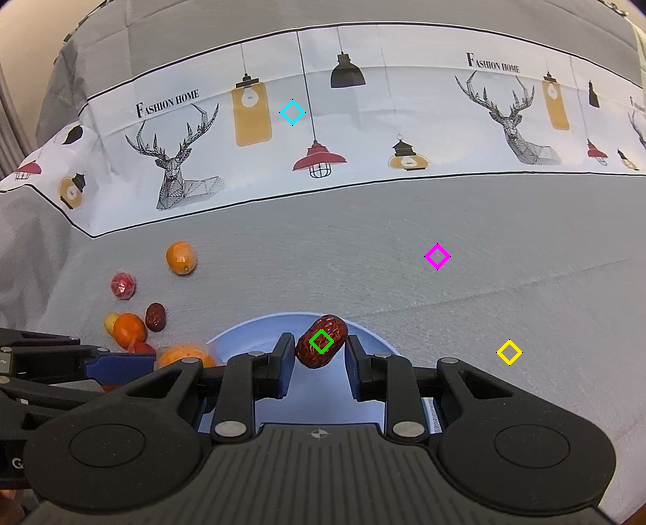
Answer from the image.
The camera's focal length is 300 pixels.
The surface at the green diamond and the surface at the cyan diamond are 42.0 cm apart.
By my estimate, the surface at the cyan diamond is 44.3 cm from the camera.
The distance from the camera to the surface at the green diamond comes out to 14.5 cm.
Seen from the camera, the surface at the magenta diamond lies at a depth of 30.0 cm.
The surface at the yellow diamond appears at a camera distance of 21.4 cm.
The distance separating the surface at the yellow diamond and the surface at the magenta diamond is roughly 12.7 cm.
